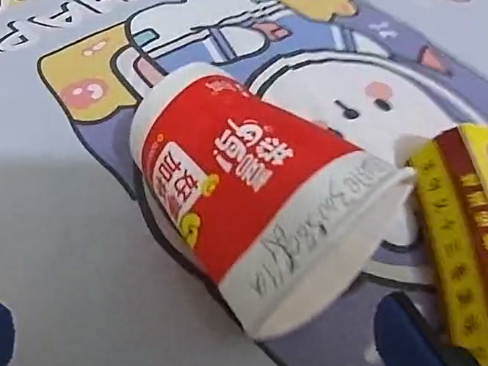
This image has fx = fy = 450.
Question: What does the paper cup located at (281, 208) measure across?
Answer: 5.9 cm.

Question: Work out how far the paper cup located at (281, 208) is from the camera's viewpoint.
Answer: 12.4 cm.

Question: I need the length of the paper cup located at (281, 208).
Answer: 9.8 cm.

